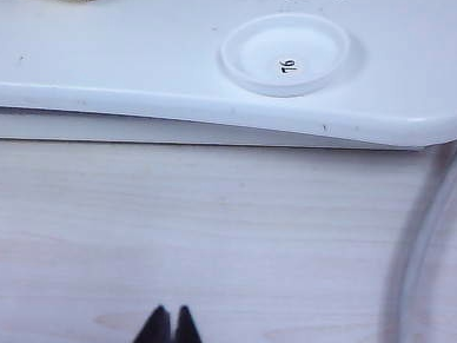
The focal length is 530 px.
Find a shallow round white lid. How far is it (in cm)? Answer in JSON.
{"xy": [285, 53], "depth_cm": 29.4}
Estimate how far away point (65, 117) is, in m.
0.31
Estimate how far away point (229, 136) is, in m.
0.30
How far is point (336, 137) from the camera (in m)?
0.26
